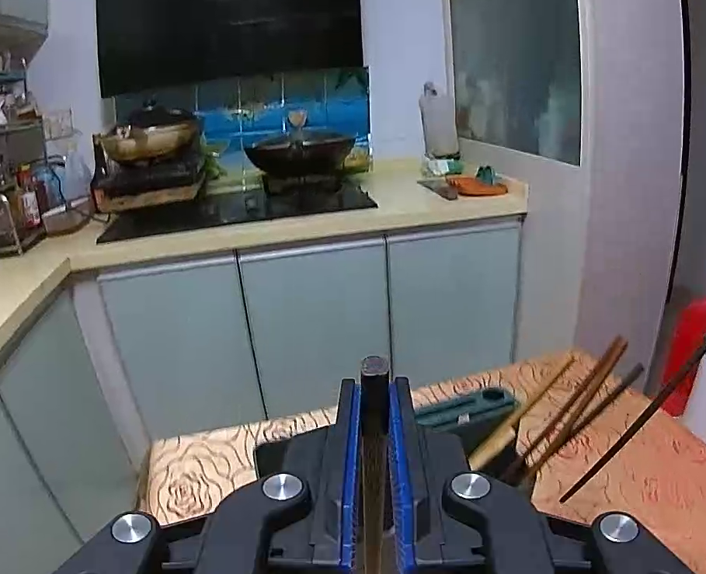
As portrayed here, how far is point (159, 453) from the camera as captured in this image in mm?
559

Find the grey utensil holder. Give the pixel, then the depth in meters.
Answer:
(464, 411), 0.361 meters

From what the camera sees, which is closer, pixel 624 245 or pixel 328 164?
pixel 624 245

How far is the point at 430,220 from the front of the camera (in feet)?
3.85

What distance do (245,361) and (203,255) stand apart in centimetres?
30.5

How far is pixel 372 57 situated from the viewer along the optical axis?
4.945 feet

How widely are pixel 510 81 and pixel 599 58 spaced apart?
1.269 ft

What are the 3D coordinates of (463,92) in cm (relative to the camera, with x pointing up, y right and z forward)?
(66.0, 37.2, 150.6)

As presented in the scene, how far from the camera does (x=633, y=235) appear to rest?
3.232 feet

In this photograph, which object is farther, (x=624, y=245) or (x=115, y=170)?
(x=115, y=170)

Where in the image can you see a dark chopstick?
(372,508)

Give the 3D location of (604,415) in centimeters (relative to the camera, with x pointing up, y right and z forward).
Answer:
(-17.2, 33.0, 55.4)

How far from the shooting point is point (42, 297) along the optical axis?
85.9 cm

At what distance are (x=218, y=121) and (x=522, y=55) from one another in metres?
0.98

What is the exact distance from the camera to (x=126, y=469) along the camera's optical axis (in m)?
1.22

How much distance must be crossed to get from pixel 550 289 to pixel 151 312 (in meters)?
1.00

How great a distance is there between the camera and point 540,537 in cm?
6.5

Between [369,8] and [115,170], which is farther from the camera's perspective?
[369,8]

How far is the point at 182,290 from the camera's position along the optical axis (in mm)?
1116
